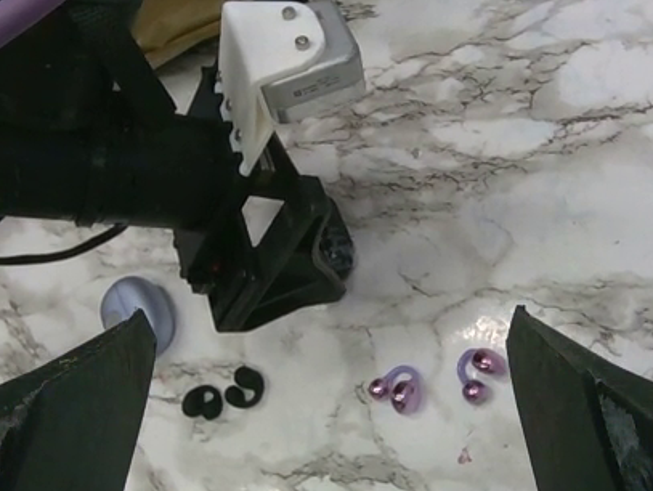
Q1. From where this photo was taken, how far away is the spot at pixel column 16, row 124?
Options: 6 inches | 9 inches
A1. 9 inches

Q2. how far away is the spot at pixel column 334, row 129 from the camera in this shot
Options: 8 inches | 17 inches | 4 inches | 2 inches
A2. 17 inches

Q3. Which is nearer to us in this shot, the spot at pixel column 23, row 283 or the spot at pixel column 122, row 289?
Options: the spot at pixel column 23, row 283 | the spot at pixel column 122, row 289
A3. the spot at pixel column 122, row 289

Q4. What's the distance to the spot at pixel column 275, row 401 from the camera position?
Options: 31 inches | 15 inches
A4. 15 inches

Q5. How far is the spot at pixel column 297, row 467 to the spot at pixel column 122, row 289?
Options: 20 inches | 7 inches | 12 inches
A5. 7 inches

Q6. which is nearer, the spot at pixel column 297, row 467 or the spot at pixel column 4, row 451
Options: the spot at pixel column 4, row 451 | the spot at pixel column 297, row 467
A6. the spot at pixel column 4, row 451

